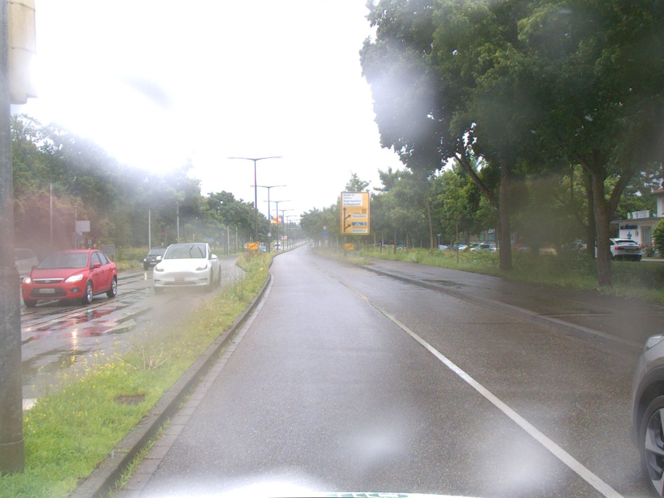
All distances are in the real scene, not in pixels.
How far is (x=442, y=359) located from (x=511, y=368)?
40.3 inches

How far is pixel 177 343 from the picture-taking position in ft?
29.7

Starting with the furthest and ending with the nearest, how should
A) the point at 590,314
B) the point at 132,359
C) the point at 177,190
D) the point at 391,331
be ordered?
the point at 177,190
the point at 590,314
the point at 391,331
the point at 132,359

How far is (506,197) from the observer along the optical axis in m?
29.2

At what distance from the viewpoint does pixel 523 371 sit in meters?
8.46

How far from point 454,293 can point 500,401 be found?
15083 mm

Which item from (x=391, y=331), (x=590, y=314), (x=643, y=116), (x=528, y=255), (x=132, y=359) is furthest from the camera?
(x=528, y=255)

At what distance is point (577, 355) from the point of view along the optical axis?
32.3ft

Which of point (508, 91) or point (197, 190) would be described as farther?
point (197, 190)

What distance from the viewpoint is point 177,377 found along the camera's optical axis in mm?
6979

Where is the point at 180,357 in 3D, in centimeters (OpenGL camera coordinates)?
(-183, -125, -806)

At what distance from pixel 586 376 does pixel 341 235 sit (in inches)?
2424

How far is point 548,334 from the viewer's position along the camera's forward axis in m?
12.1

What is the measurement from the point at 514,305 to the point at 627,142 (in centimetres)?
595

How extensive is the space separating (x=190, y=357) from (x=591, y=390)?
4.63 m

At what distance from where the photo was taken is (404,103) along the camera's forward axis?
26623 mm

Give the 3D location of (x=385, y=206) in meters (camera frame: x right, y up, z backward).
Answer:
(4.78, 3.64, -60.18)

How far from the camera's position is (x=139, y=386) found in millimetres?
6365

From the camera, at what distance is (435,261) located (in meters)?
45.3

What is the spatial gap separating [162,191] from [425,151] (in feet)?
133

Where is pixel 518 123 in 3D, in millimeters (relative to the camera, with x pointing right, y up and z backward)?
(5952, 3814, -21484)

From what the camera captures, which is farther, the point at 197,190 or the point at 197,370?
the point at 197,190

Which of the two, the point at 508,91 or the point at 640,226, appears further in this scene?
the point at 640,226
